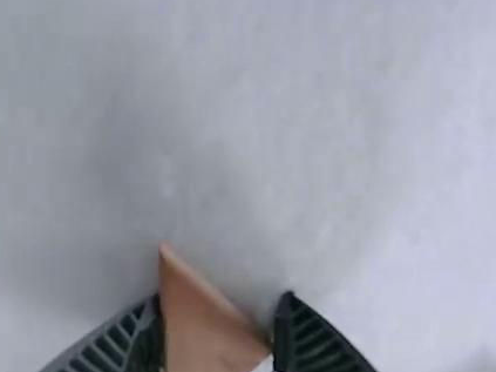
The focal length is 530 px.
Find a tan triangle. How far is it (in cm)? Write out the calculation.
Position in the image: (215, 346)
Opposite edges: (165, 346), (265, 342)
Size in the image = √((265 - 165)² + (346 - 342)²) = 100 px
True size ≈ 2.3 cm
Depth = focal length × true size / size in the image = 530 × 2.3 / 100 = 12.2 cm
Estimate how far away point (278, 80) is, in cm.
10.7
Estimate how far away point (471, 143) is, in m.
0.112
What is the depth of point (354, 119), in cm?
11.0
